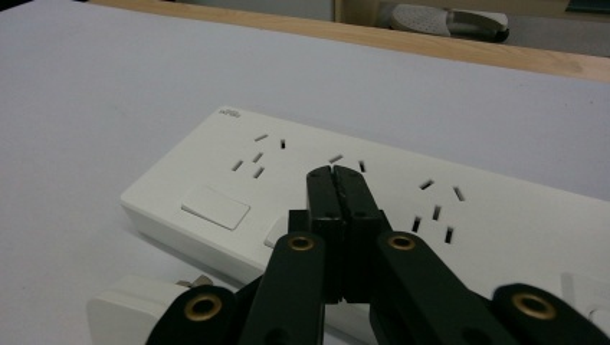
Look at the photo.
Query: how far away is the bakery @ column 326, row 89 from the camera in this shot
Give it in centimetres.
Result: No bakery in view.
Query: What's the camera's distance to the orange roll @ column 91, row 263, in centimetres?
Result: Not in the image.
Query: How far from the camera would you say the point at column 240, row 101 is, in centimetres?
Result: About 24.2 centimetres.
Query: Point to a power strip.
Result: column 459, row 216
